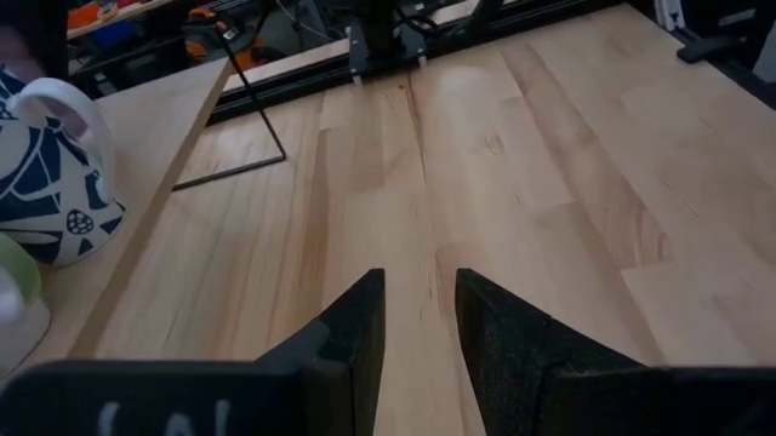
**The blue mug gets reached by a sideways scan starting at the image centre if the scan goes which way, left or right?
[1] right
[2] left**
[2]

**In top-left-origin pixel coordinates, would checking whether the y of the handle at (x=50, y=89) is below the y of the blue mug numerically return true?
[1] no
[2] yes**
[2]

